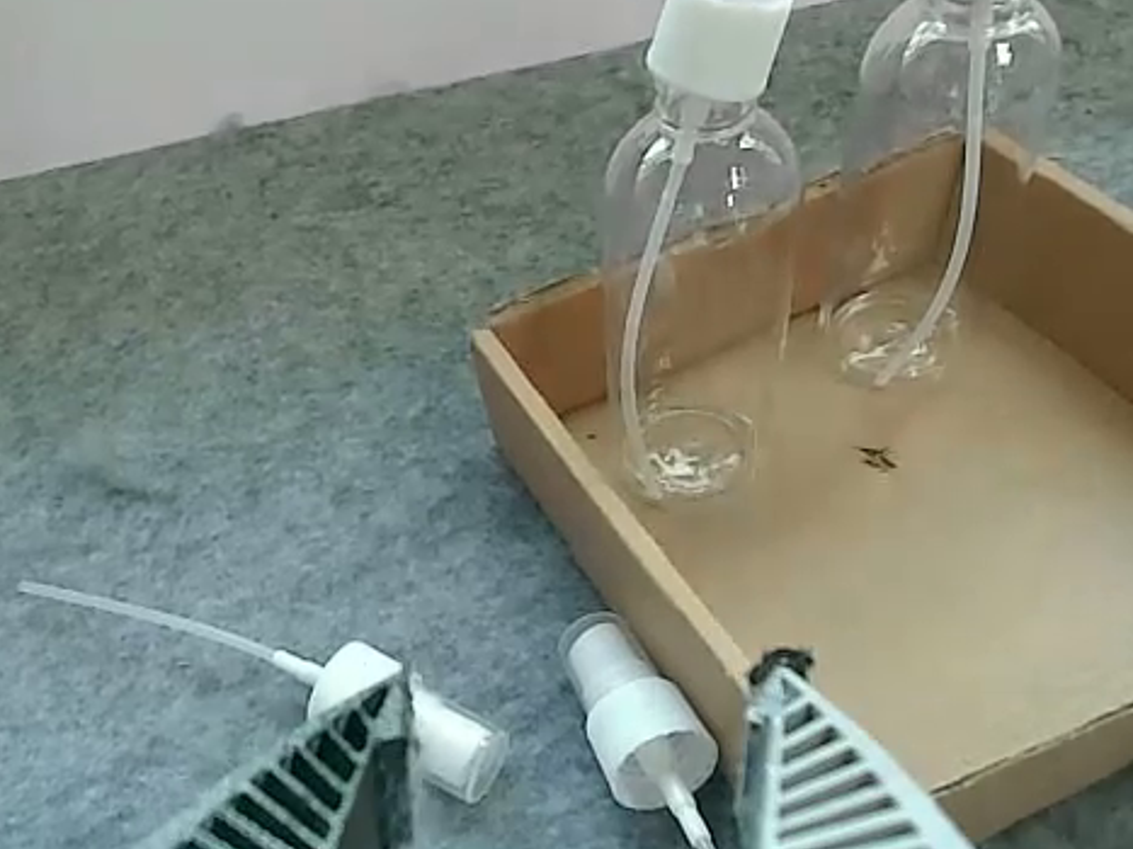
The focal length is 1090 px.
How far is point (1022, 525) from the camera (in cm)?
26.1
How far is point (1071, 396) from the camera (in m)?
0.283
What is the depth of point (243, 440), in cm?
32.2
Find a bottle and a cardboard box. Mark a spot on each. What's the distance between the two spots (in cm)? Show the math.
Bottle: pixel (702, 187), depth ≈ 21.9 cm
Cardboard box: pixel (1000, 595), depth ≈ 25.0 cm
Gap in the image plane ≈ 11.2 cm
Depth gap = 25.0 − 21.9 = 3.1 cm
Distance = √(gap in the image plane² + depth gap²) = √(11.2² + 3.1²) = 11.6 cm
